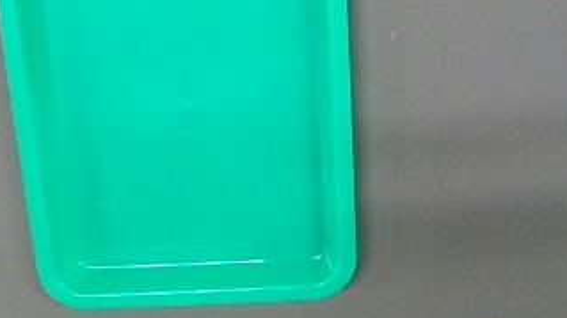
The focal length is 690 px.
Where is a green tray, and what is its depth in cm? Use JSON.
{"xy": [173, 18], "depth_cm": 54.7}
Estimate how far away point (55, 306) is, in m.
0.604
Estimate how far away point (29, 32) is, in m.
0.531
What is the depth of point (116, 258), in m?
0.593
